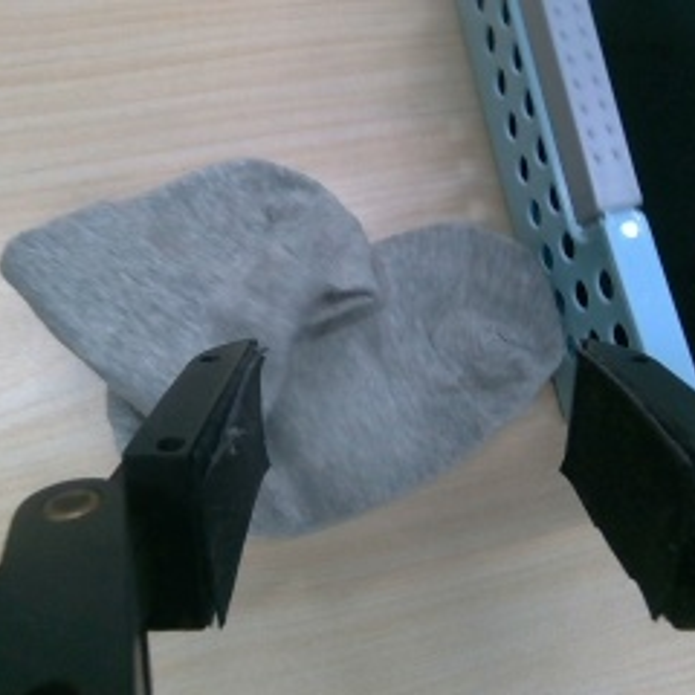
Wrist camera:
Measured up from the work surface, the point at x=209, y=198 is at 2 centimetres.
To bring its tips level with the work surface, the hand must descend 10 centimetres.
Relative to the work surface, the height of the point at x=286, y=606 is 0 centimetres.
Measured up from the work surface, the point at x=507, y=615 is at 0 centimetres.
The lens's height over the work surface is 21 centimetres.
